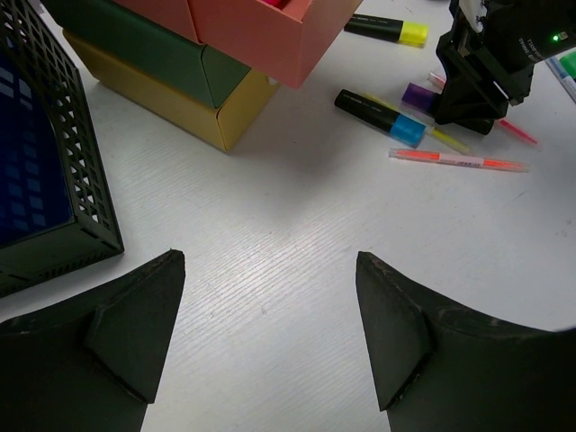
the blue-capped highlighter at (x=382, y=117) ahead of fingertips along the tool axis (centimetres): 26
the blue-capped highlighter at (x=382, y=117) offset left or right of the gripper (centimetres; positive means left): -12
